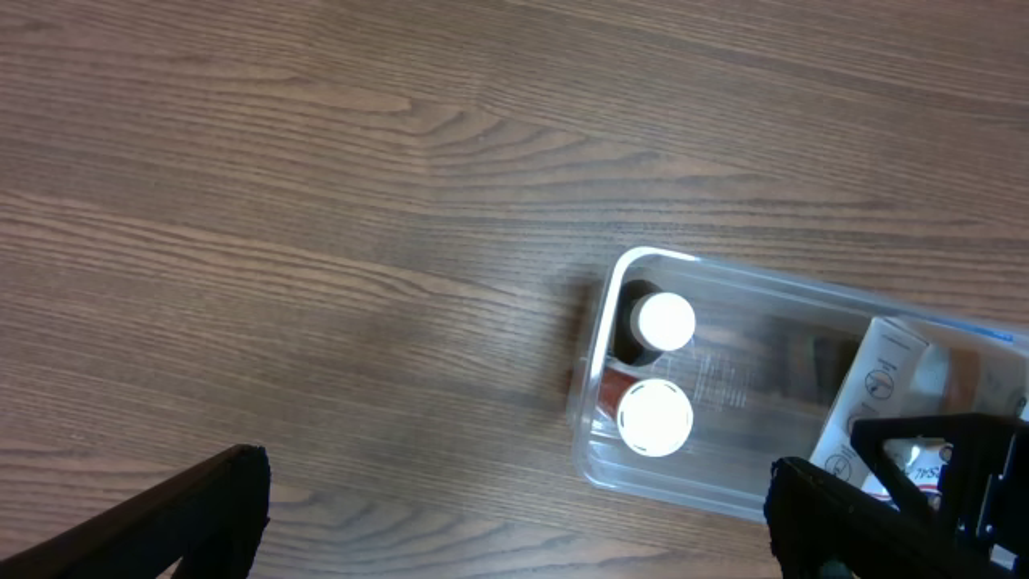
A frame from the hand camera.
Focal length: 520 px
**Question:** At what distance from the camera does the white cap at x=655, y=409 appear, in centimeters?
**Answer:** 23 cm

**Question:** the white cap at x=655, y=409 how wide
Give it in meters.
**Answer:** 0.03 m

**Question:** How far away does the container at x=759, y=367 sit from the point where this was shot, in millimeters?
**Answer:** 384 mm

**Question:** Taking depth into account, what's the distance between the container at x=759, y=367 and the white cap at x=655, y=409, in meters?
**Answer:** 0.19 m

